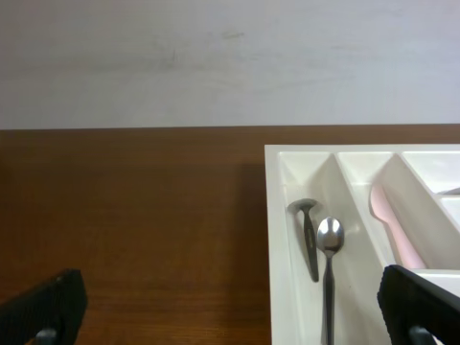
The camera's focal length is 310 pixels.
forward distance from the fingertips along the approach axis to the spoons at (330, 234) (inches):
7.6
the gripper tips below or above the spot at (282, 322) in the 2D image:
above
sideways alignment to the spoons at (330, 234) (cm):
right: 9.9
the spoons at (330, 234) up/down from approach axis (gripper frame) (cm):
down: 12.8
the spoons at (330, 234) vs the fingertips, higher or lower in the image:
higher
